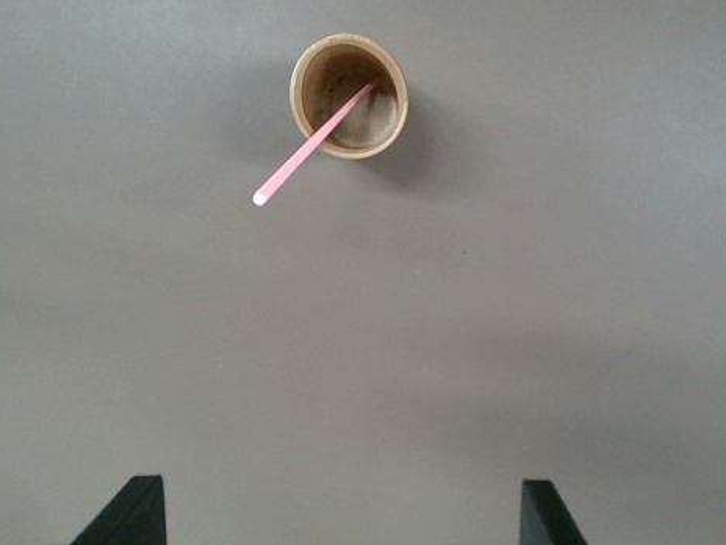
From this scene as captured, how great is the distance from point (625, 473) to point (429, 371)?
22.6 centimetres

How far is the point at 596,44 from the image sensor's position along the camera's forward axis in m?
0.516

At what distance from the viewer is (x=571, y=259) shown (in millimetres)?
555

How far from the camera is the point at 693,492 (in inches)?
23.44

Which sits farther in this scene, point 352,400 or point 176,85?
point 352,400

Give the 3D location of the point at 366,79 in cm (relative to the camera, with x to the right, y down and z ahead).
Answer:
(0.4, -16.5, 51.7)

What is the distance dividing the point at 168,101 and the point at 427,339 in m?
0.321

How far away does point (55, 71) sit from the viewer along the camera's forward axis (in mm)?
545

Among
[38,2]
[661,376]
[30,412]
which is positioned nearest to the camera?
[38,2]

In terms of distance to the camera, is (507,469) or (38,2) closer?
(38,2)

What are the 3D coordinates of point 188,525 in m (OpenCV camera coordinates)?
(-0.180, 0.262, 0.632)

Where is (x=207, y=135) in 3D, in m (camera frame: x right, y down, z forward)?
(-0.140, -0.123, 0.550)

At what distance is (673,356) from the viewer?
1.863ft

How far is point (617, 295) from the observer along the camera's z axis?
559 mm

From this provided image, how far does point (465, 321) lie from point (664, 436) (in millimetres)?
233

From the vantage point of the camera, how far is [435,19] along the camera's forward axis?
519 millimetres

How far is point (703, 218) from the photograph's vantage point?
1.773 ft

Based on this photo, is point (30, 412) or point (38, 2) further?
point (30, 412)

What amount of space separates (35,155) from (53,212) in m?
0.053

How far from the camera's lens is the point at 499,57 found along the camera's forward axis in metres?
0.522

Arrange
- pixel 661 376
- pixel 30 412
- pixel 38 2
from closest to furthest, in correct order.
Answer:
pixel 38 2
pixel 661 376
pixel 30 412

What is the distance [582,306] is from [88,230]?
0.469 metres

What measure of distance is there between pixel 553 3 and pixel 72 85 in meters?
0.428
